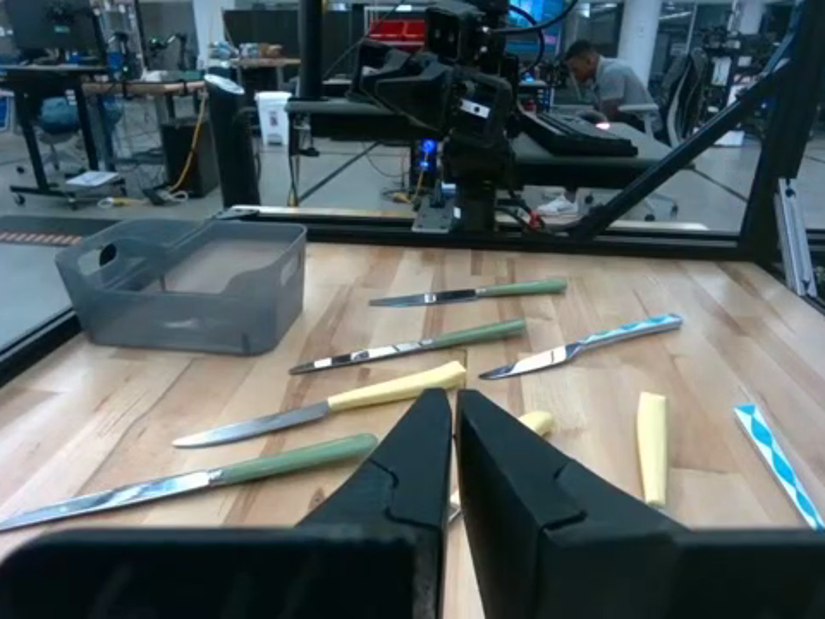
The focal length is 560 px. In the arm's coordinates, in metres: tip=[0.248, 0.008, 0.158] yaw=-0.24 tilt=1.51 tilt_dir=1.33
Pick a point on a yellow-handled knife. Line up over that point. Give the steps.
Yellow-handled knife: at (337, 399)
Going straight down, the gripper lands: below the picture
Gap right in the picture ≈ -0.055 m
Gap up in the picture ≈ 0.257 m
Picture right, in the arm's axes = (cos(yaw), sin(yaw)) = (cos(-0.24), sin(-0.24)) = (0.971, -0.238)
Picture up, in the arm's axes = (-sin(yaw), cos(yaw)) = (0.238, 0.971)
Move = gap right * picture right + gap up * picture up = -0.055 * (0.971, -0.238) + 0.257 * (0.238, 0.971) = (0.008, 0.263) m
New position = tip + move = (0.248, 0.008) + (0.008, 0.263) = (0.256, 0.271) m
Distance to move = sqrt(0.008^2 + 0.263^2) = 0.263 m
Lined up before moving (within 0.02 m)? 0.263 >= 0.02, so no
